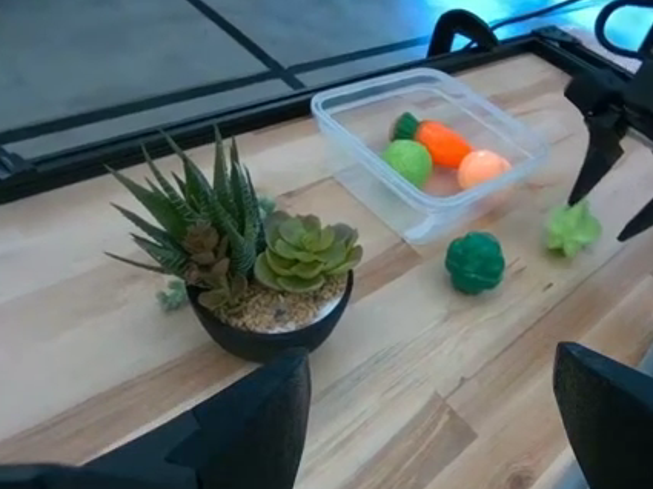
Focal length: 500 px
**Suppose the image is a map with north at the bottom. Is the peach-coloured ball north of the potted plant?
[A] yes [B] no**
[B]

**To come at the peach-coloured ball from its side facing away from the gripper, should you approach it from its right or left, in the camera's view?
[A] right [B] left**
[A]

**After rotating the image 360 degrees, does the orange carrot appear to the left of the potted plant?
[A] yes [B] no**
[B]

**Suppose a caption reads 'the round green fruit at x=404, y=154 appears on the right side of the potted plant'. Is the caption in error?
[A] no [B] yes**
[A]

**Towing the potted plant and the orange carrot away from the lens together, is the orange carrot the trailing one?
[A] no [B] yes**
[A]

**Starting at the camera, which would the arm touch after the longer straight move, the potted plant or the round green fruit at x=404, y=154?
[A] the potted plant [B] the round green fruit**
[B]

